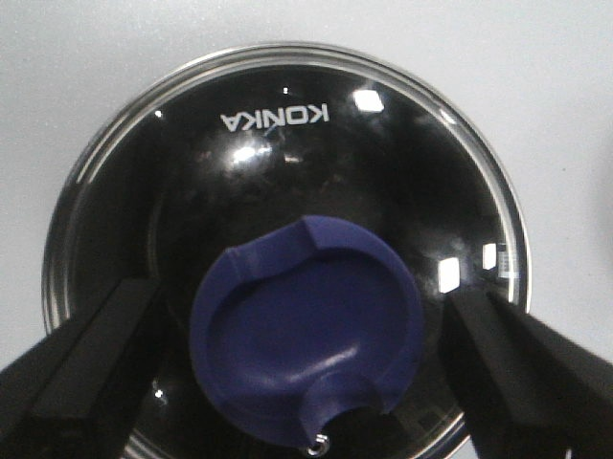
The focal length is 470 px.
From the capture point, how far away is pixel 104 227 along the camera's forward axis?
167mm

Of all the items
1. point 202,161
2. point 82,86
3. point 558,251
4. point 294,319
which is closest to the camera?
point 294,319

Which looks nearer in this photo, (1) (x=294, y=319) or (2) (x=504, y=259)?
(1) (x=294, y=319)

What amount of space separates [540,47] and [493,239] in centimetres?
14.7

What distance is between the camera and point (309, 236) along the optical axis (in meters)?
0.122

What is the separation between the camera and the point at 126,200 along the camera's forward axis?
0.552 ft

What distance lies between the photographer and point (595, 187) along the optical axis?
0.270m

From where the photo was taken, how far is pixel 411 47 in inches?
10.08

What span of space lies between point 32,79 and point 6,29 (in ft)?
0.092

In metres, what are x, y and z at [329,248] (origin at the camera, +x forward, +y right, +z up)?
(0.121, 0.006, -0.010)

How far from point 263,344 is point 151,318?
0.119 feet

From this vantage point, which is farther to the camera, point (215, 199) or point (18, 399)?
point (215, 199)

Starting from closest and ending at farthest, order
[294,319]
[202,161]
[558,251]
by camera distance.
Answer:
[294,319] < [202,161] < [558,251]

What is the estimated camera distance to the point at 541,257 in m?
0.270

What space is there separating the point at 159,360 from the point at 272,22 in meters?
0.196

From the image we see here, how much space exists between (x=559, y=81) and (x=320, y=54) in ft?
0.549

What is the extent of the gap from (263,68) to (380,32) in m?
0.116

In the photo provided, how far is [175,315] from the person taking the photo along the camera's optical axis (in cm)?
16.4

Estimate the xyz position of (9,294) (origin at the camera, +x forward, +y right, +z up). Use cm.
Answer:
(25.1, -15.8, -4.6)

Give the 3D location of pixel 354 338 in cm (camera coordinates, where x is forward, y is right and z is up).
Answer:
(12.7, 1.3, -3.5)

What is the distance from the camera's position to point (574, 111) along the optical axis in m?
0.266

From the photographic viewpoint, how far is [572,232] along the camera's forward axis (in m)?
0.271
